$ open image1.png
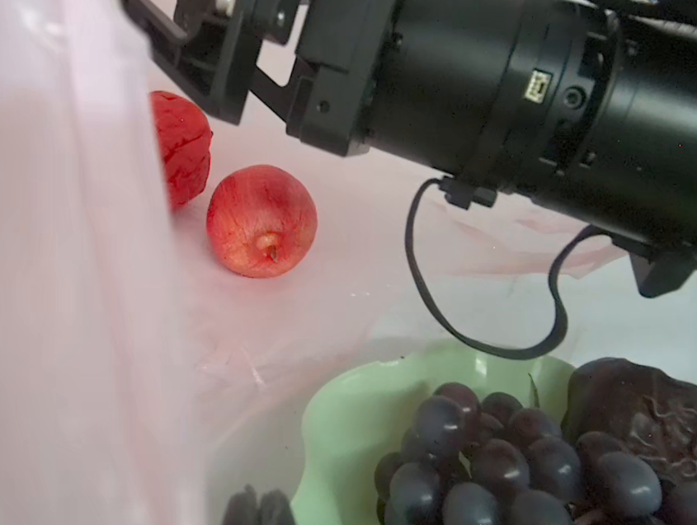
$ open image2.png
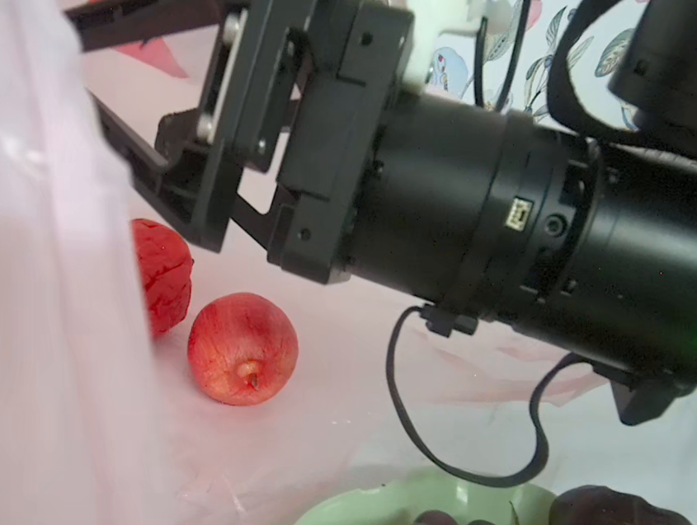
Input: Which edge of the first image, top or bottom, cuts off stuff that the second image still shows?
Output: Top
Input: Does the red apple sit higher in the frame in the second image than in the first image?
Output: No
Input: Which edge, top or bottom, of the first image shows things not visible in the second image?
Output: Bottom
